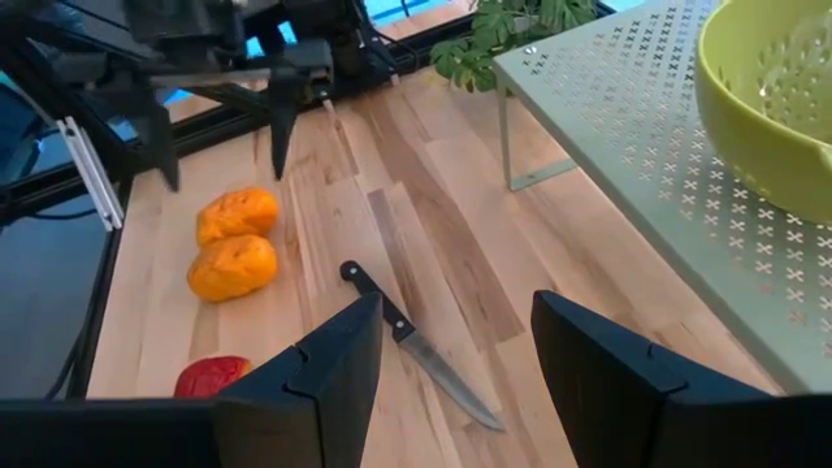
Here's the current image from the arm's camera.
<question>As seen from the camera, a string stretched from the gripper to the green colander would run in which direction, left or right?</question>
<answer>right</answer>
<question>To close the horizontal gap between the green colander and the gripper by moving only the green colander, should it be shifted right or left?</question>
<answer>left</answer>
